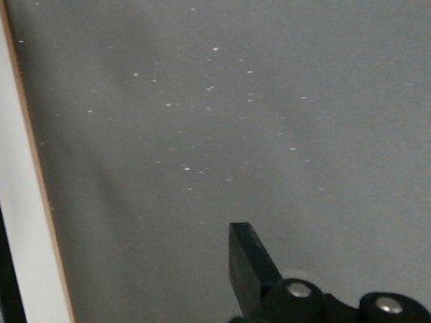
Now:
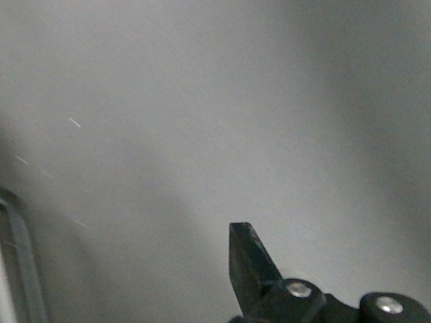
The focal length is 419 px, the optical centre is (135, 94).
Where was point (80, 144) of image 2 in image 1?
[303, 30]
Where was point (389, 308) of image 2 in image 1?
on the gripper
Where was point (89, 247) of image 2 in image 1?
[299, 186]
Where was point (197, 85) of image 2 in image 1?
out of view
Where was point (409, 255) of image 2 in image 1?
out of view
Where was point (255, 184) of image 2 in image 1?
out of view
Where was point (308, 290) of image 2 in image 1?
on the gripper
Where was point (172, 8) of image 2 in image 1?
out of view
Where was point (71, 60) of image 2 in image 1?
out of view
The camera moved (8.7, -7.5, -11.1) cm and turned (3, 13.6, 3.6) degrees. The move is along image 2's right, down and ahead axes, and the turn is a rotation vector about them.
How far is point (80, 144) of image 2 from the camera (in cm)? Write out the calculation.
Match in image 1: (303, 30)
Lens distortion: small
Corrected for the turn = (303, 30) rotated by (-3, -13.6, -3.6) degrees = (192, 49)
Parallax in x = 192 - 80 = 112 px
Pixels from centre = 192 - 135 = 57 px
Depth = (focal length * move right - pixels from centre * move ahead) / parallax = (419 * 8.7 - 57 * (-11.1)) / 112 = (3645.3 - (-632.7)) / 112 = 4278 / 112 = 38.2 cm
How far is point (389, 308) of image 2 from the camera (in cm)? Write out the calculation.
Match in image 1: it moves with the camera, so can't triangulate
Depth ≈ 9.5 cm
